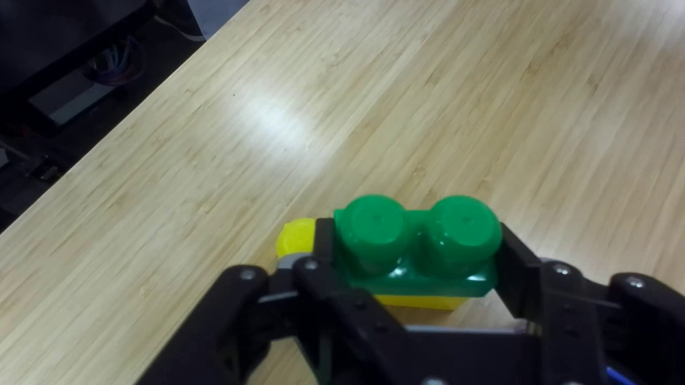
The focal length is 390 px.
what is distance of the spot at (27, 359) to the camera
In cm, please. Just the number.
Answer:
22.5
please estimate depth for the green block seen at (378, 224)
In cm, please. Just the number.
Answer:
13.5
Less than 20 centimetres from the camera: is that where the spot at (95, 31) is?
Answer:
No.
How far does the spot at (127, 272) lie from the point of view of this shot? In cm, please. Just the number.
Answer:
24.3
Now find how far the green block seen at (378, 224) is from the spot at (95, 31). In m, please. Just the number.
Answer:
0.316
